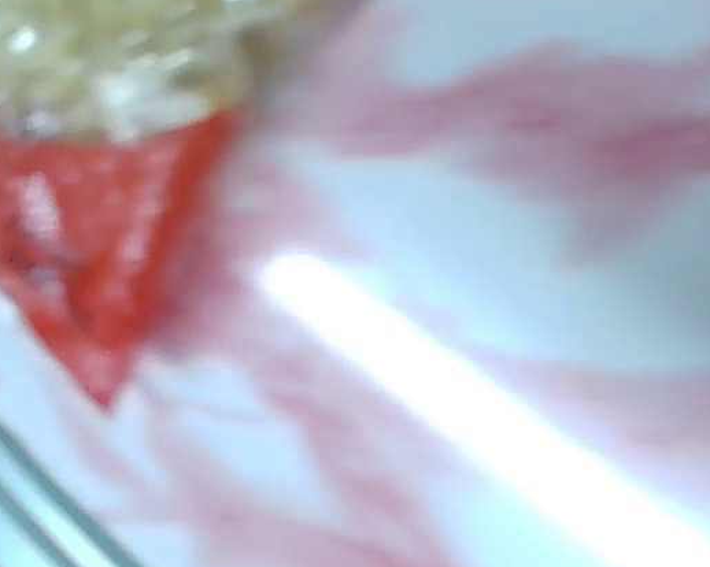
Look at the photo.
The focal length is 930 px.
Let me know the depth of the spot at x=300, y=399. Roughly is fine. Answer: 20 centimetres.
How far is the spot at x=533, y=323 from the spot at x=45, y=25? Roughly is fine. Answer: 12 centimetres.
What's the depth of the spot at x=553, y=475 in this frame? Roughly is fine. Answer: 18 centimetres.
Distance of the spot at x=355, y=66 from camera < 8 centimetres? Answer: No.
How far apart, point to point, are the spot at x=300, y=399 and the spot at x=355, y=66? Roughly is fine. Answer: 7 centimetres.
Range to the spot at x=45, y=25? Roughly is fine. Answer: 18 centimetres.
What depth would a depth sensor at the camera report for the spot at x=494, y=404? Roughly is fine. Answer: 18 centimetres.
depth from camera for the spot at x=477, y=129
Roughly is fine. Answer: 18 centimetres.
